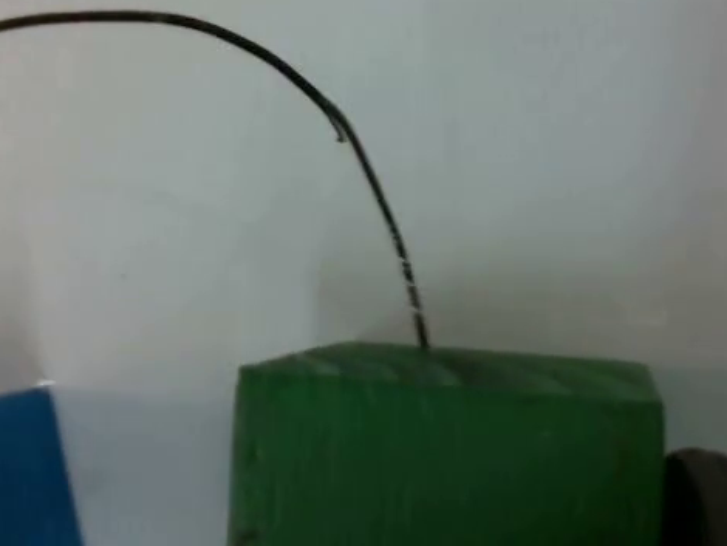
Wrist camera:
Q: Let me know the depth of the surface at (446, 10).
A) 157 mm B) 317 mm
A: A
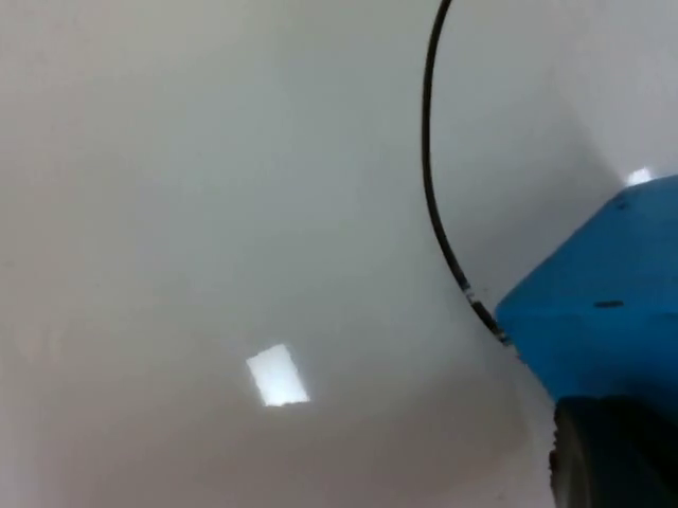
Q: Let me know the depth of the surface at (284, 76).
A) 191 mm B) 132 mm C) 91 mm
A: B
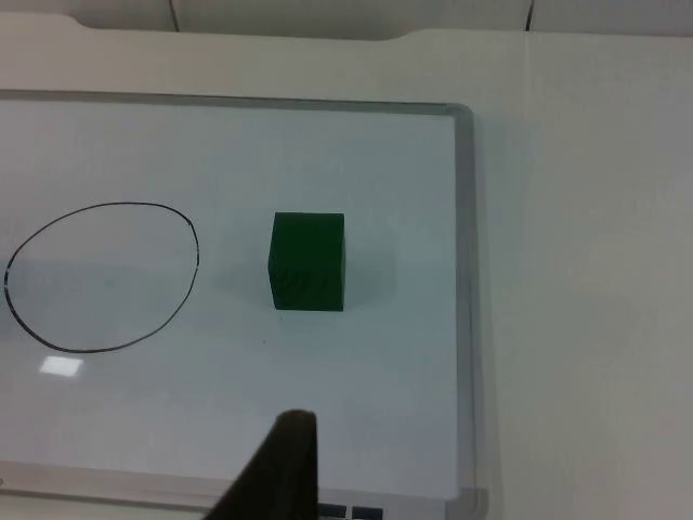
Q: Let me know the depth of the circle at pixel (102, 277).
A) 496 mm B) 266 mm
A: A
